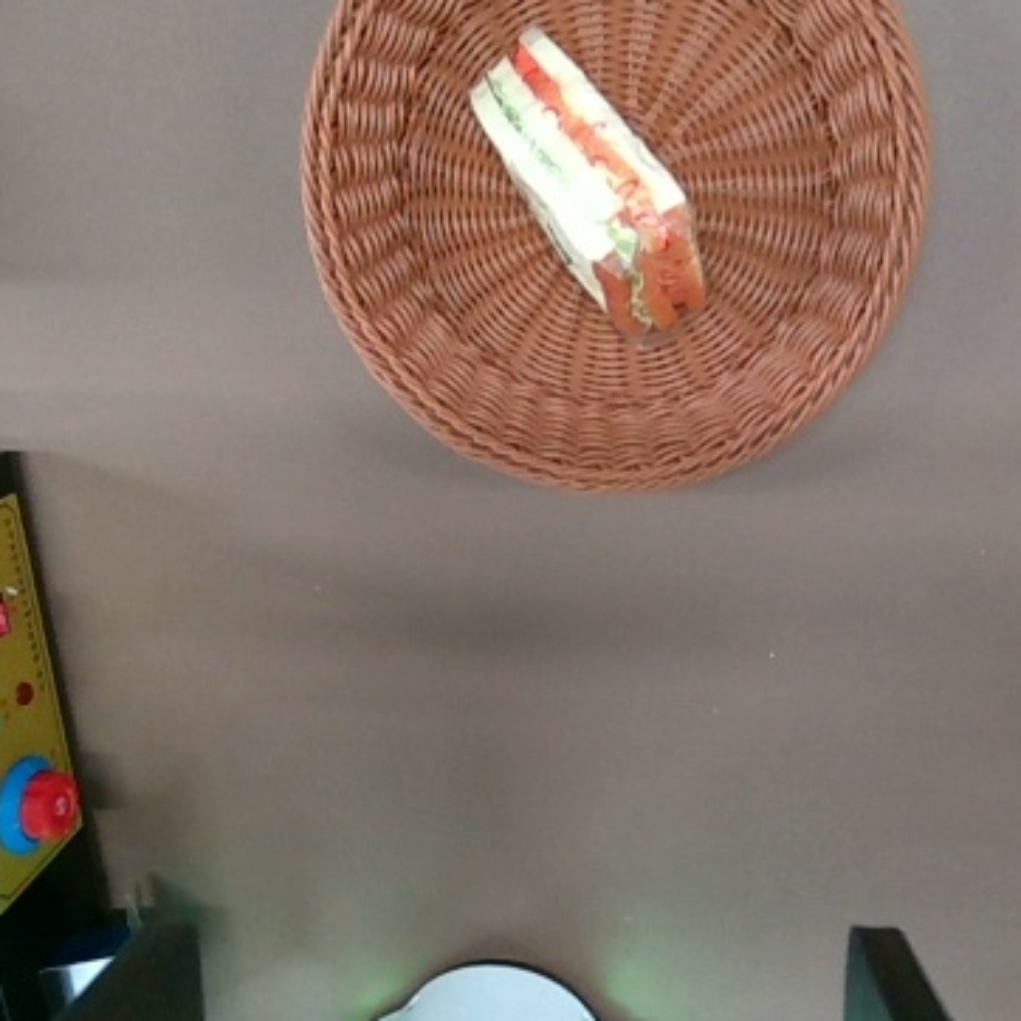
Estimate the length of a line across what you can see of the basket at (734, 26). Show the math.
Actual size ≈ 29.3 cm
Opposite edges: (306, 196), (923, 196)
Size in pixels = 923 - 306 = 617 px
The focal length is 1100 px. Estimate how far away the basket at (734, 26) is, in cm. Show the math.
Depth = focal length · actual size / size in pixels = 1100 · 29.3 / 617 = 52.2 cm
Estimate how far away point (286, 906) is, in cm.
75.8
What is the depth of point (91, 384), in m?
0.628
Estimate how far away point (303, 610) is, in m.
0.671
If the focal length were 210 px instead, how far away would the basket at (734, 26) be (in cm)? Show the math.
Depth = focal length · actual size / size in pixels = 210 · 29.3 / 617 = 10.0 cm
